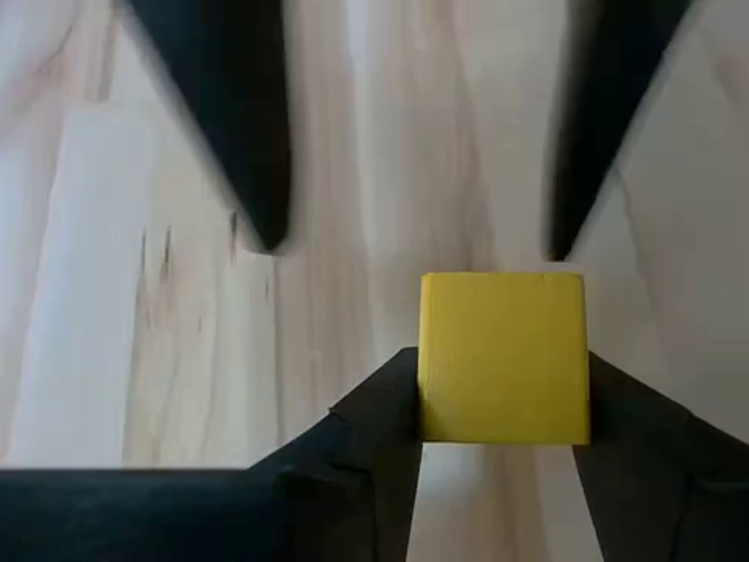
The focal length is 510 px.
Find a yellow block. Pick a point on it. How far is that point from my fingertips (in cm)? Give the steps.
Where the fingertips would meet: pixel (497, 374), depth ≈ 11.0 cm
Yellow block: pixel (504, 358), depth ≈ 8.7 cm
Forward = object depth - fingertip depth = 8.7 - 11.0 = -2.3 cm
Right of the fingertips ≈ -0.1 cm
Down from the fingertips ≈ -0.7 cm
Straight-line distance = sqrt(forward^2 + right^2 + down^2) = sqrt((-2.3)^2 + (-0.1)^2 + (-0.7)^2) = 2.4 cm
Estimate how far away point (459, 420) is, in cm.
8.5
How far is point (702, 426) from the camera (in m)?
0.070
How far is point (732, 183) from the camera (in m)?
0.161
